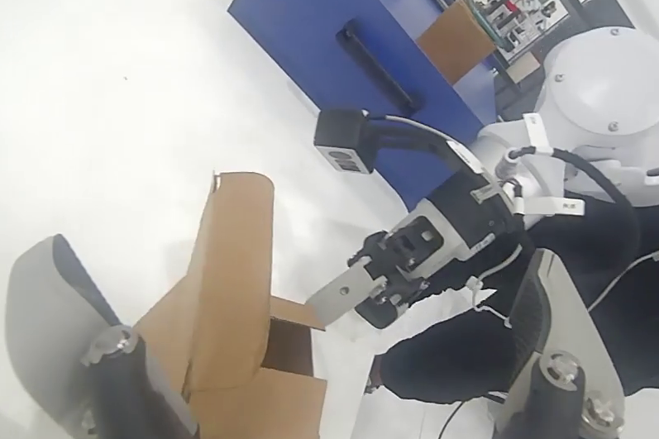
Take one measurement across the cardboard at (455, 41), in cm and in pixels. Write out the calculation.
Actual span ~ 8.2 cm
Endpoints: (437, 18), (474, 65)
Apparent span = sqrt((474 - 437)**2 + (65 - 18)**2) = 60 px
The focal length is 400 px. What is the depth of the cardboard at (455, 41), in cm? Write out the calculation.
Depth = focal length * actual span / apparent span = 400 * 8.2 / 60 = 54.7 cm
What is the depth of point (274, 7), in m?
0.501
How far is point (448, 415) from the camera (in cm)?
151.4
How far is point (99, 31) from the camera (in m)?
0.349
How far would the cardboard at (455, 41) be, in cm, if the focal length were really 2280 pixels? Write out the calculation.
Depth = focal length * actual span / apparent span = 2280 * 8.2 / 60 = 311.6 cm
